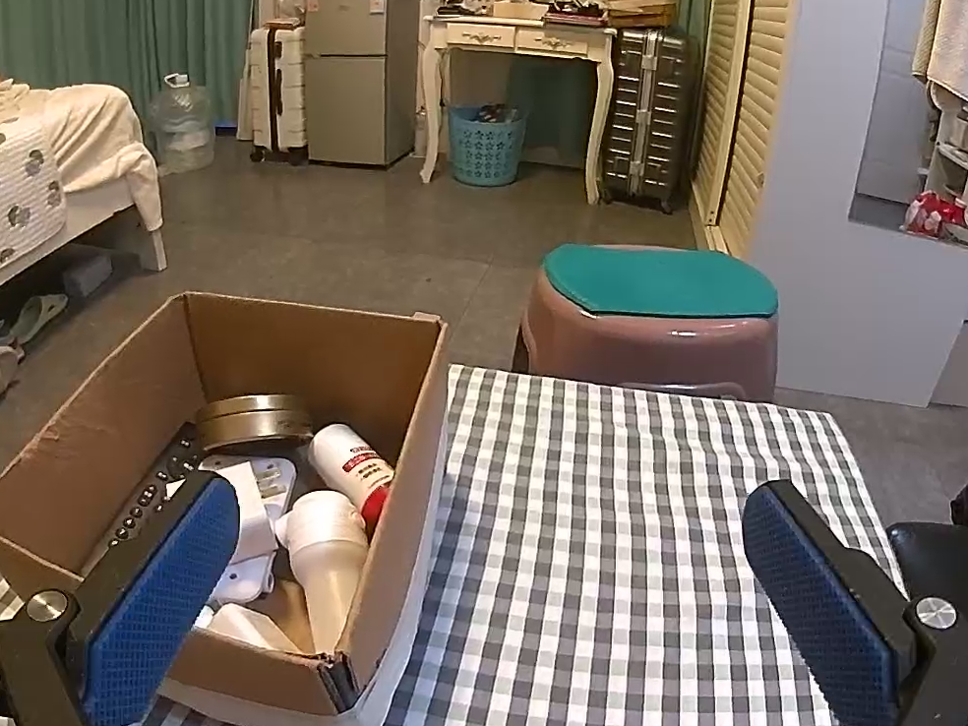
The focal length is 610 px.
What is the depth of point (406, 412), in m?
0.378
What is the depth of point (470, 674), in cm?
26.7
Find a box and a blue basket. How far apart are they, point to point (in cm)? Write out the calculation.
Box: at (376, 372), depth ≈ 36.9 cm
Blue basket: at (485, 150), depth ≈ 249.3 cm
Gap in the image plane ≈ 68.5 cm
Depth gap = 249.3 − 36.9 = 212.4 cm
Distance = √(gap in the image plane² + depth gap²) = √(68.5² + 212.4²) = 223.2 cm
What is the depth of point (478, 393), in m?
0.471
